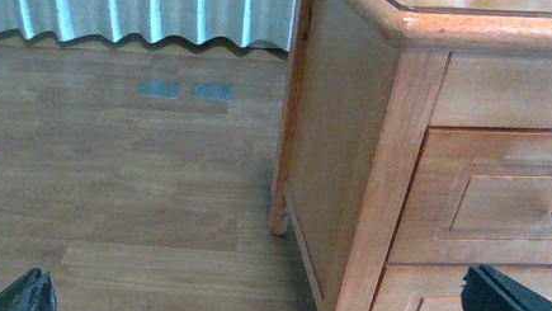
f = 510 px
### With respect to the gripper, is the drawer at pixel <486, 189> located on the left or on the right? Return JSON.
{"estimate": "right"}

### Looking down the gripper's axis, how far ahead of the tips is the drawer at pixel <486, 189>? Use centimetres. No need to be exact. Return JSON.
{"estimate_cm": 31}

